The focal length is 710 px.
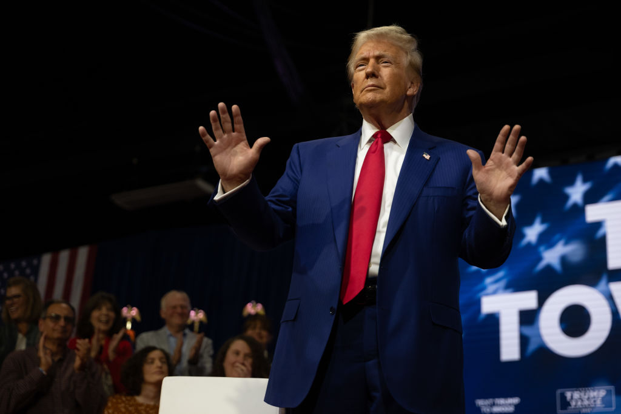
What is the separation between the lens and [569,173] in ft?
13.3

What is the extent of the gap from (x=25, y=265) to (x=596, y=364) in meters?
5.81

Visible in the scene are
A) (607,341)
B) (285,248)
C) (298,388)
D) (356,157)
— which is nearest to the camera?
(298,388)

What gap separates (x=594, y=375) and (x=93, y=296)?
112 inches

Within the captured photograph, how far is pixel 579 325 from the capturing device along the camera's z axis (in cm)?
367

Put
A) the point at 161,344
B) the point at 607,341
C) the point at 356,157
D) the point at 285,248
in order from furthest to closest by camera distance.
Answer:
the point at 285,248, the point at 161,344, the point at 607,341, the point at 356,157

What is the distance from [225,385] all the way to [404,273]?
654mm

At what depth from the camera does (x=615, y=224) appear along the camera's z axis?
3766 mm

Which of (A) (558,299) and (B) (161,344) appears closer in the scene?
(A) (558,299)

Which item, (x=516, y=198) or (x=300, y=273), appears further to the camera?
(x=516, y=198)

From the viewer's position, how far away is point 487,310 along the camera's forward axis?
156 inches

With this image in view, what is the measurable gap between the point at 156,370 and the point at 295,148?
238 cm

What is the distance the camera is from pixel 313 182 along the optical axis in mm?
1642

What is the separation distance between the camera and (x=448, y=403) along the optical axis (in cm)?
137

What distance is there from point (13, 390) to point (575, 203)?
3.11m

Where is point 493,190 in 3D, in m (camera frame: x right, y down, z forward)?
(0.37, -0.03, 1.43)

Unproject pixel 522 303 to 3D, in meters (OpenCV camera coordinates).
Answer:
(1.16, 0.53, 3.89)

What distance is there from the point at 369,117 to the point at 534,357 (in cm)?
248

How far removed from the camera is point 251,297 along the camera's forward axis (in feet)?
20.9

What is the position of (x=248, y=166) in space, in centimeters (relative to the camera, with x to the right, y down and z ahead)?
(-13, -8, 149)

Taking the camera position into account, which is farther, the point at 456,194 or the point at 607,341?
the point at 607,341

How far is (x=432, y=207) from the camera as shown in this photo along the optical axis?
1.52 meters

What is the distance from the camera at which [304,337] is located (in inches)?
56.5
